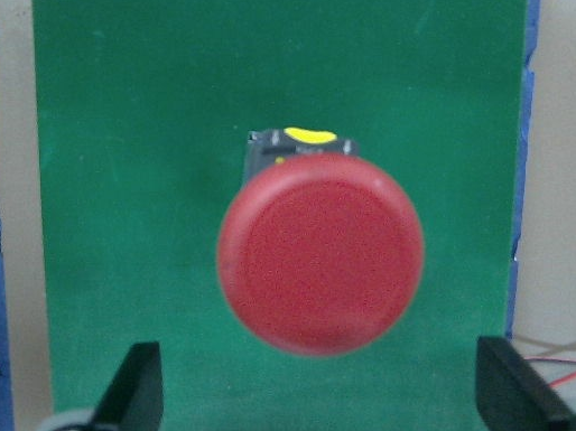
Prompt: What's the red button's width?
Response: About 0.059 m

